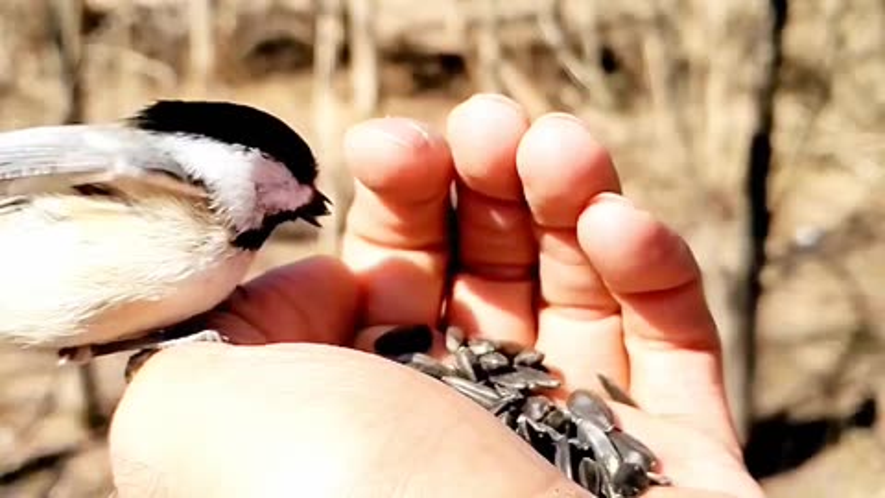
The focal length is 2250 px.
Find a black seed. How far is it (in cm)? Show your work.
Location: (526, 379)
Edges: (493, 377), (559, 382)
Size in pixels = sqrt((559 - 493)^2 + (382 - 377)^2) = 66 px
Physical size ≈ 1.1 cm
Depth = focal length * physical size / size in pixels = 2250 * 1.1 / 66 = 37.5 cm
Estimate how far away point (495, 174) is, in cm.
37.1
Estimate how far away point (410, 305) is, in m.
0.385
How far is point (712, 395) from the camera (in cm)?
38.0
